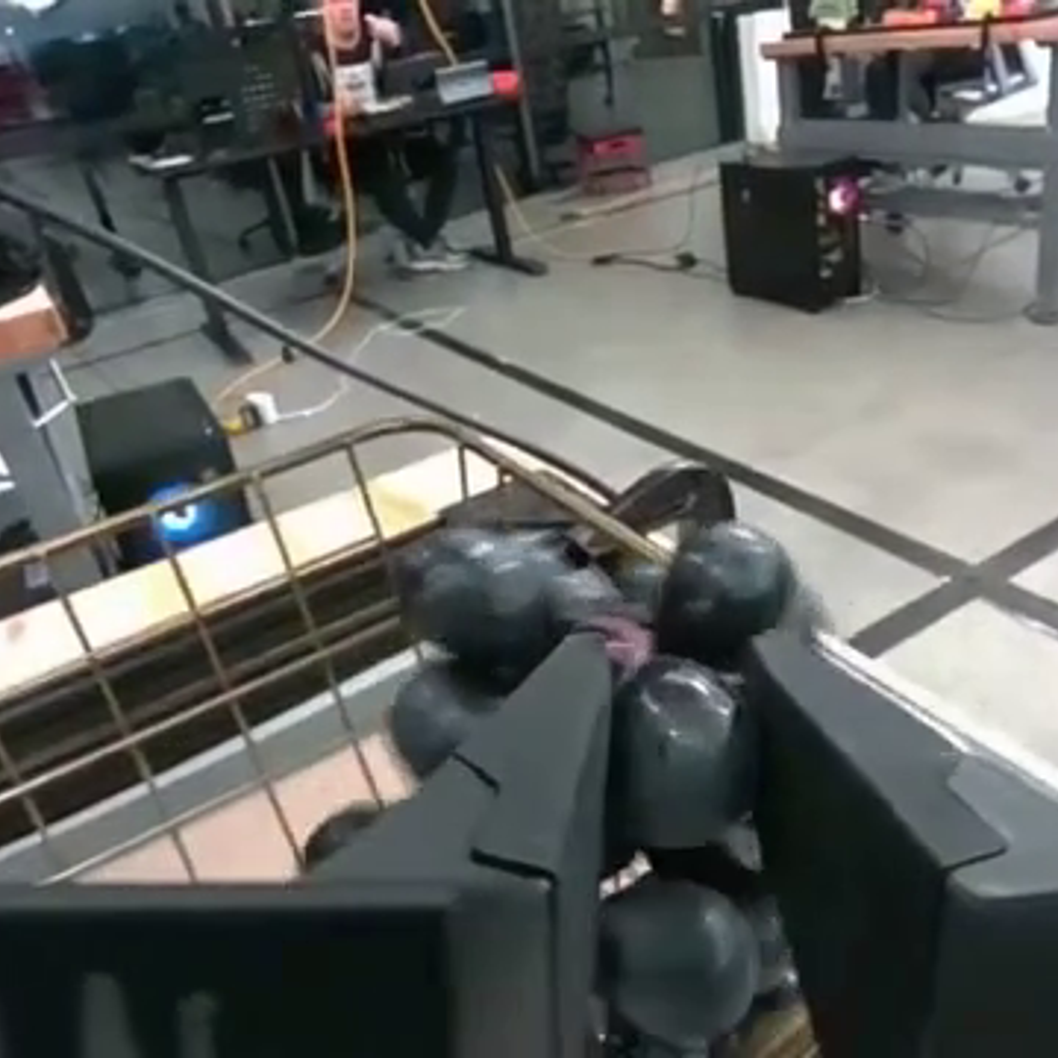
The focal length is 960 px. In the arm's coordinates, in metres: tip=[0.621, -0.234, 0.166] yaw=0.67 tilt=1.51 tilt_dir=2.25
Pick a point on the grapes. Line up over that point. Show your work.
Grapes: at (686, 759)
Going straight down, the gripper lands at: (698, 680)
Gap right in the picture ≈ -0.002 m
Gap up in the picture ≈ -0.019 m
Picture right, in the arm's axes = (cos(yaw), sin(yaw)) = (cos(0.67), sin(0.67)) = (0.784, 0.621)
Picture up, in the arm's axes = (-sin(yaw), cos(yaw)) = (-0.621, 0.784)
Move = gap right × picture right + gap up × picture up = -0.002 × (0.784, 0.621) + (-0.019) × (-0.621, 0.784) = (0.010, -0.016) m
Goal = tip + move = (0.621, -0.234) + (0.010, -0.016) = (0.631, -0.250) m
Distance to move = √(0.010² + (-0.016)²) = 0.019 m
Lined up before the move (within 0.02 m)? 0.019 < 0.02, so yes
